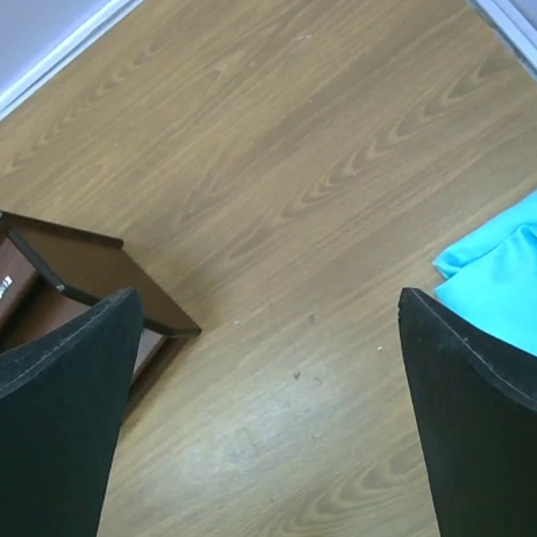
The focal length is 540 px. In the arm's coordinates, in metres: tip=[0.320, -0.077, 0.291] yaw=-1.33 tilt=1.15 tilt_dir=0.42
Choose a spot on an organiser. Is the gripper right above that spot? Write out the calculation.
Organiser: at (56, 286)
Where the gripper would land: (418, 342)
Gap right in the image ≈ -0.219 m
Gap up in the image ≈ 0.037 m
Image right, in the arm's axes = (cos(yaw), sin(yaw)) = (cos(-1.33), sin(-1.33)) = (0.238, -0.971)
Image up, in the arm's axes = (-sin(yaw), cos(yaw)) = (0.971, 0.238)
Move = gap right * image right + gap up * image up = -0.219 * (0.238, -0.971) + 0.037 * (0.971, 0.238) = (-0.016, 0.221) m
New position = tip + move = (0.320, -0.077) + (-0.016, 0.221) = (0.304, 0.144) m
Length of the move = sqrt((-0.016)^2 + 0.221^2) = 0.222 m
Lined up (within 0.02 m)? 0.222 >= 0.02, so no
